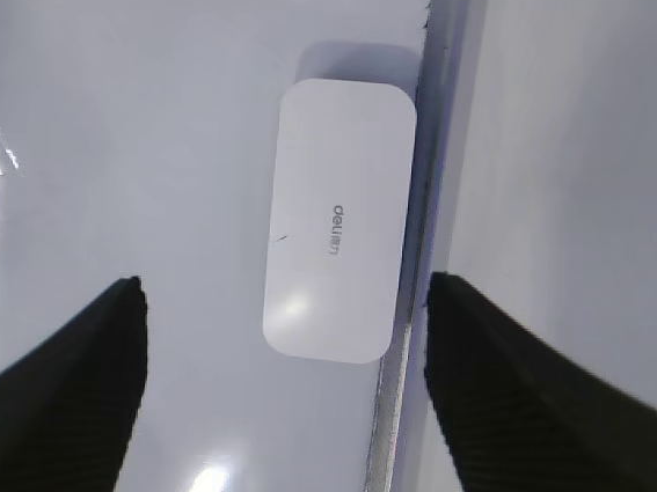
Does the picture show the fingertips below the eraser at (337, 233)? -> Yes
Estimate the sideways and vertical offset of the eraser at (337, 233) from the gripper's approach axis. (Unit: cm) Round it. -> 3 centimeters to the right; 5 centimeters down
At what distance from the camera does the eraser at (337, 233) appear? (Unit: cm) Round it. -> Approximately 26 centimeters
